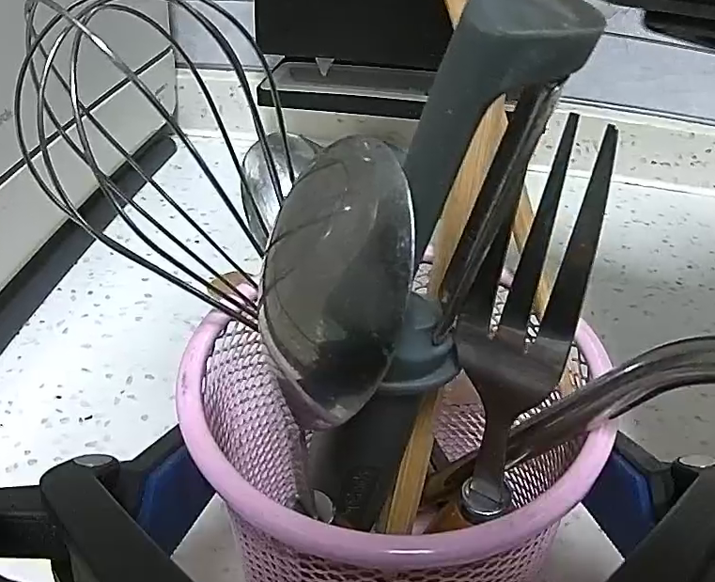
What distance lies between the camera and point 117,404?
23.2 centimetres

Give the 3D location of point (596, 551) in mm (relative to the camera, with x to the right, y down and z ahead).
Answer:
(64, 72, 175)

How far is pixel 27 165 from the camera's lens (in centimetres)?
24.8

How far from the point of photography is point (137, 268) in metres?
0.295

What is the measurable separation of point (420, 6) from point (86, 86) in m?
0.157

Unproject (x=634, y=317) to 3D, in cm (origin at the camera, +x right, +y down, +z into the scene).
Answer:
(11.4, 1.1, 27.2)

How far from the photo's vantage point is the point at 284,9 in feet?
1.046

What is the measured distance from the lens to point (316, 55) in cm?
33.3

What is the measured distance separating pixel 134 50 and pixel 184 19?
52mm

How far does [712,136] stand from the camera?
0.344 metres

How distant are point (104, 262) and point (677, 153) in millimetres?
299

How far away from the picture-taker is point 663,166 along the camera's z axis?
0.356 m

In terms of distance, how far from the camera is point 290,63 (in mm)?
347

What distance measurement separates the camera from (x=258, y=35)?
329 mm

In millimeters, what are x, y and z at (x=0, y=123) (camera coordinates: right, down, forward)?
(-134, -61, 232)

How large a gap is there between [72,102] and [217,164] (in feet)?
0.373

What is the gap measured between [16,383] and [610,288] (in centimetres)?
24.5

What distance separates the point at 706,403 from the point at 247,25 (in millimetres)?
294
